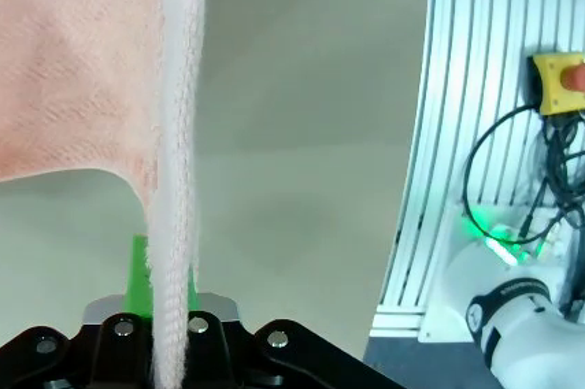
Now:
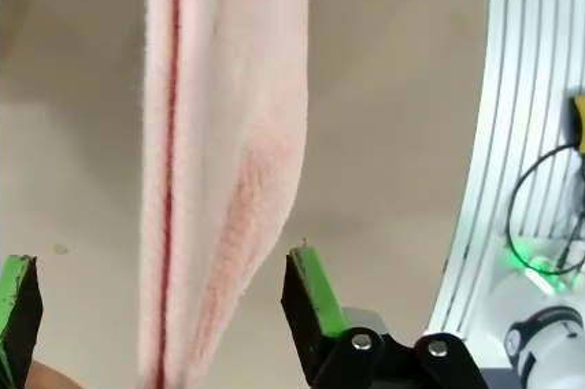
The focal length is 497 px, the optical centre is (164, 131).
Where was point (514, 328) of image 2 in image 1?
[475, 301]
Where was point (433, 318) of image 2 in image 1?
[388, 291]
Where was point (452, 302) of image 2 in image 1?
[408, 274]
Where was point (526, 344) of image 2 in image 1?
[489, 319]
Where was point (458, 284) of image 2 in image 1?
[413, 255]
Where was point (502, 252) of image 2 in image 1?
[459, 221]
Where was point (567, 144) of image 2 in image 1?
[527, 105]
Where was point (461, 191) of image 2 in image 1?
[409, 157]
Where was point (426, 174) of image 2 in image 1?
[370, 140]
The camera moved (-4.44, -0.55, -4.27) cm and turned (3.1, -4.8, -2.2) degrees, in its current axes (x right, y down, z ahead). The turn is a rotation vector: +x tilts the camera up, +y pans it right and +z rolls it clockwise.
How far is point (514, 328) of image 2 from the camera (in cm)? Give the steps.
Match in image 1: (475, 301)
Lens distortion: too large to triangulate
Depth by eye: about 53.6 cm
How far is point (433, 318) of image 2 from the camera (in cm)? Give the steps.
Match in image 1: (388, 291)
Lens distortion: too large to triangulate
Depth by eye: about 67.6 cm
